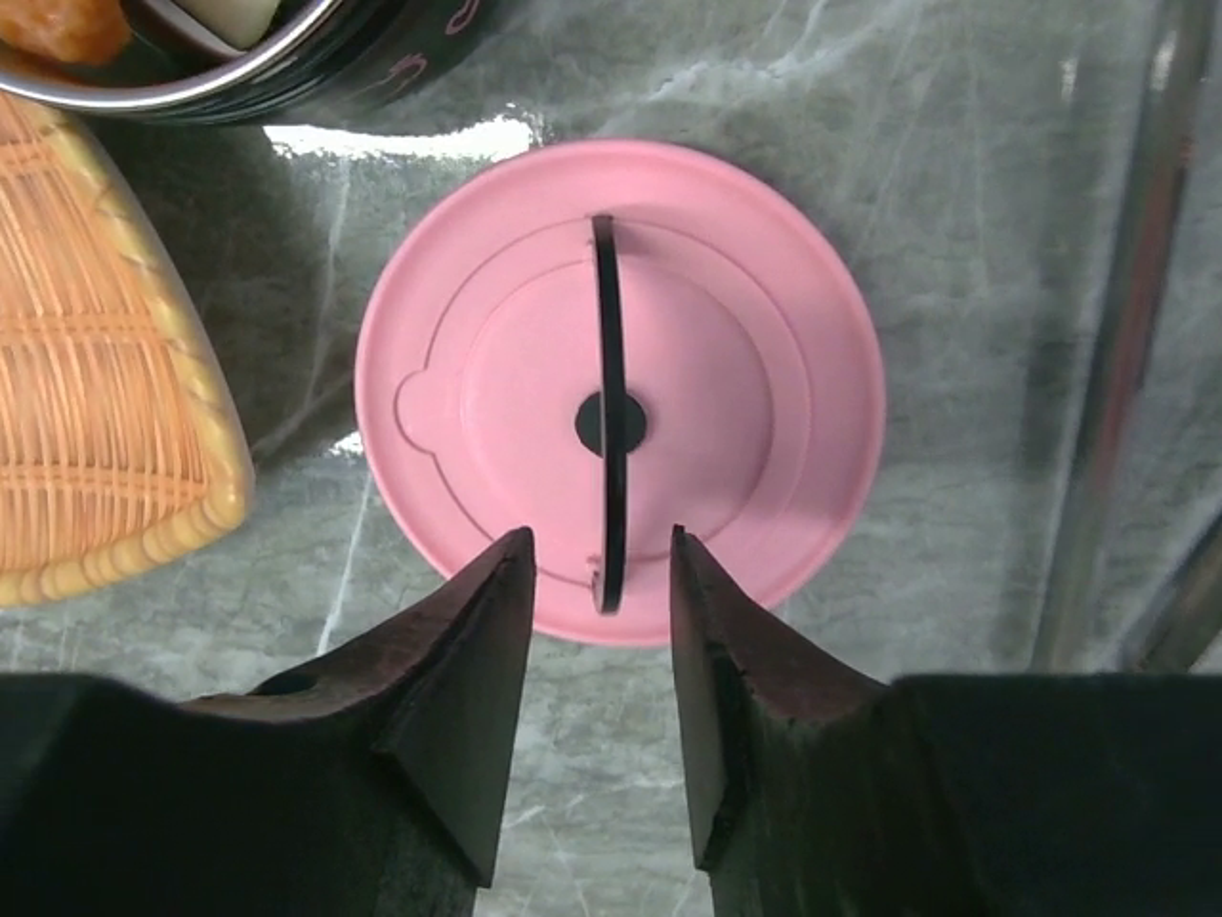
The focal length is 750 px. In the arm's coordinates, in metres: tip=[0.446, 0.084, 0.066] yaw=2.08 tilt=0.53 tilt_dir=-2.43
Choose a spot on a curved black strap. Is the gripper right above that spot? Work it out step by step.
Curved black strap: pixel (608, 581)
Going straight down, the gripper lands at: (598, 547)
Offset right in the picture ~ 0.002 m
Offset up in the picture ~ -0.006 m
Picture right, in the arm's axes = (cos(yaw), sin(yaw)) = (cos(2.08), sin(2.08)) = (-0.487, 0.873)
Picture up, in the arm's axes = (-sin(yaw), cos(yaw)) = (-0.873, -0.487)
Move = offset right * picture right + offset up * picture up = 0.002 * (-0.487, 0.873) + (-0.006) * (-0.873, -0.487) = (0.004, 0.005) m
New position = tip + move = (0.446, 0.084) + (0.004, 0.005) = (0.450, 0.089) m
Distance to move = sqrt(0.004**2 + 0.005**2) = 0.006 m
Lined up (within 0.02 m)? 0.006 < 0.02, so yes
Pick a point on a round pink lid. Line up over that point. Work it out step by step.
Round pink lid: pixel (753, 363)
Going straight down, the gripper lands at: (598, 547)
Offset right in the picture ~ 0.030 m
Offset up in the picture ~ 0.030 m
Picture right, in the arm's axes = (cos(yaw), sin(yaw)) = (cos(2.08), sin(2.08)) = (-0.487, 0.873)
Picture up, in the arm's axes = (-sin(yaw), cos(yaw)) = (-0.873, -0.487)
Move = offset right * picture right + offset up * picture up = 0.030 * (-0.487, 0.873) + 0.030 * (-0.873, -0.487) = (-0.041, 0.012) m
New position = tip + move = (0.446, 0.084) + (-0.041, 0.012) = (0.405, 0.096) m
Distance to move = sqrt((-0.041)**2 + 0.012**2) = 0.043 m
Lined up before the move (within 0.02 m)? 0.043 >= 0.02, so no
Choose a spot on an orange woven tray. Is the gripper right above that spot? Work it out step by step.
Orange woven tray: pixel (125, 459)
Going straight down, the gripper lands at: (598, 547)
Offset right in the picture ~ -0.127 m
Offset up in the picture ~ 0.003 m
Picture right, in the arm's axes = (cos(yaw), sin(yaw)) = (cos(2.08), sin(2.08)) = (-0.487, 0.873)
Picture up, in the arm's axes = (-sin(yaw), cos(yaw)) = (-0.873, -0.487)
Move = offset right * picture right + offset up * picture up = -0.127 * (-0.487, 0.873) + 0.003 * (-0.873, -0.487) = (0.059, -0.112) m
New position = tip + move = (0.446, 0.084) + (0.059, -0.112) = (0.505, -0.028) m
Distance to move = sqrt(0.059**2 + (-0.112)**2) = 0.127 m
Lined up (within 0.02 m)? 0.127 >= 0.02, so no
